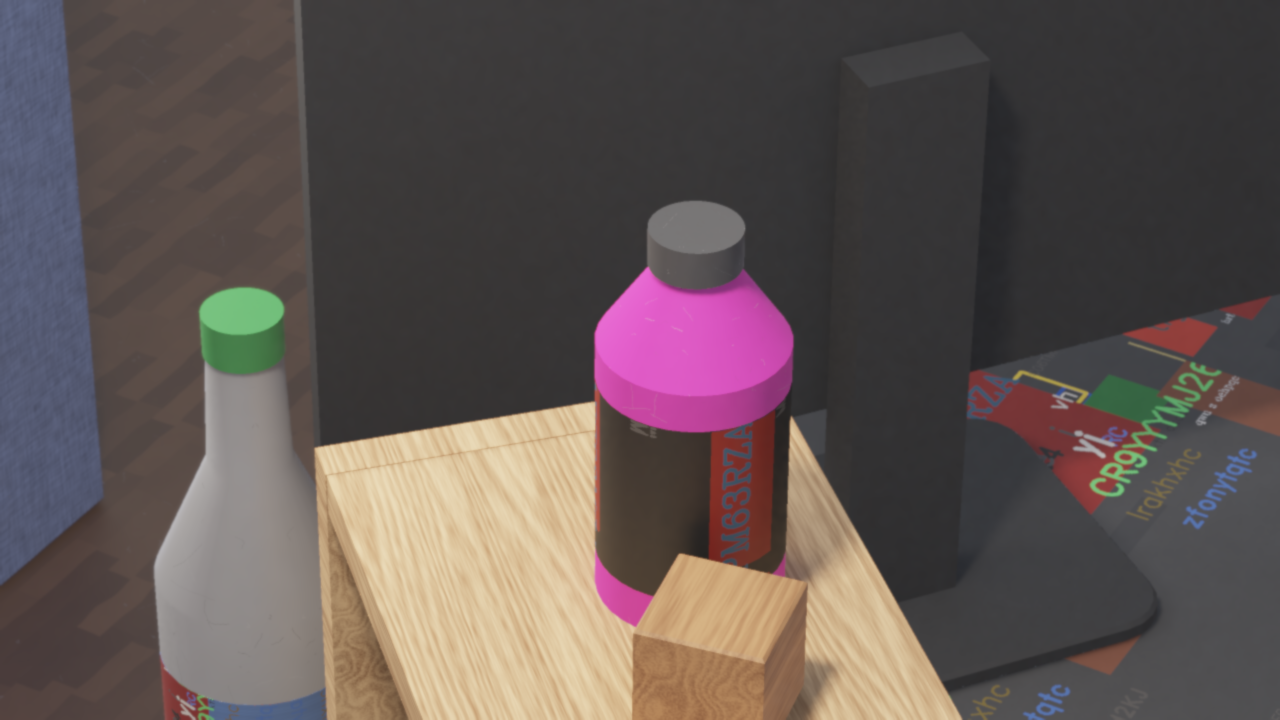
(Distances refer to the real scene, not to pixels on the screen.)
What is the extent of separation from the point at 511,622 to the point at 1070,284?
528mm

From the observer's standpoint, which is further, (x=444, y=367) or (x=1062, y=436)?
(x=1062, y=436)

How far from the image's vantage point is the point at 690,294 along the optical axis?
1253 mm

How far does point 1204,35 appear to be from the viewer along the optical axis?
1.729 metres

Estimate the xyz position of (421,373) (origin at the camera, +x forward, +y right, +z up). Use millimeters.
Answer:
(1653, -89, -5)

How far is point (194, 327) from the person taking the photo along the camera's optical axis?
3489mm

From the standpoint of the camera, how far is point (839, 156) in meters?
1.678

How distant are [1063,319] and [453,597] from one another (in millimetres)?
530

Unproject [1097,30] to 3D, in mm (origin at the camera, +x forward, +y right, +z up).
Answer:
(1703, 191, 138)

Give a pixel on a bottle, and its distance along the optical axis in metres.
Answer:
(690,413), 1.257 metres

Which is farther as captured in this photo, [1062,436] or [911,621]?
[1062,436]

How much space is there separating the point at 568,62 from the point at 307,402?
1.823 metres

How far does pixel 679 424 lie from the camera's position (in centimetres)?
126.0

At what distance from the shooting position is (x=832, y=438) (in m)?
1.754

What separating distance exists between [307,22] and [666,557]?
0.341 metres

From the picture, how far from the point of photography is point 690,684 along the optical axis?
1.246 m

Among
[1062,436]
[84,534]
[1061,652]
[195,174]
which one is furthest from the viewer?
[195,174]

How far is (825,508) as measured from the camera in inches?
53.74

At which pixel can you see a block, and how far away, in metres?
(720, 645), 1.237 metres
